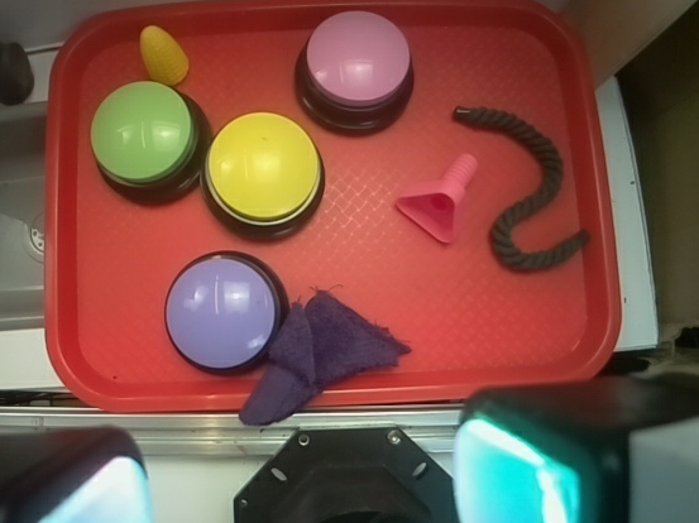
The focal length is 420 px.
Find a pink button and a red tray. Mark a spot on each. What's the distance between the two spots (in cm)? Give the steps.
Pink button: at (357, 65), depth ≈ 27.5 cm
Red tray: at (468, 336), depth ≈ 29.5 cm
Offset in the image plane ≈ 20.1 cm
Depth offset = 29.5 - 27.5 = 2.0 cm
Total distance = √(offset in the image plane² + depth offset²) = √(20.1² + 2.0²) = 20.2 cm
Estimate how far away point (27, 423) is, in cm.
28.8
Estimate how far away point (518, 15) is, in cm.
30.3
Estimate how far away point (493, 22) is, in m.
0.309
